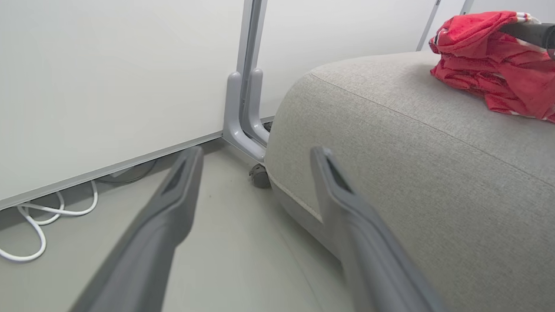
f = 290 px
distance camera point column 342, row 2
Approximately 846mm.
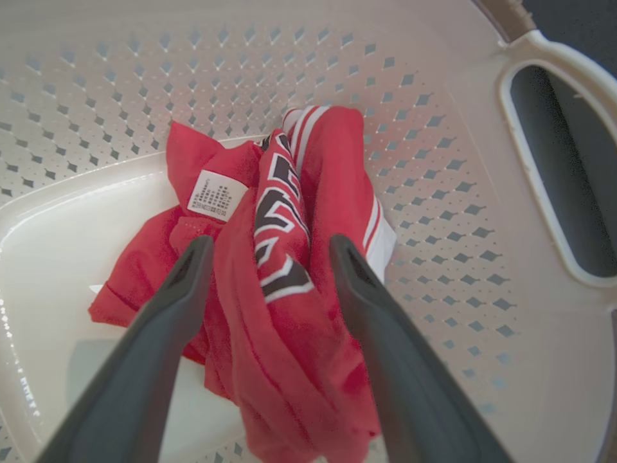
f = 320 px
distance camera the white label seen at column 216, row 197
Approximately 178mm.
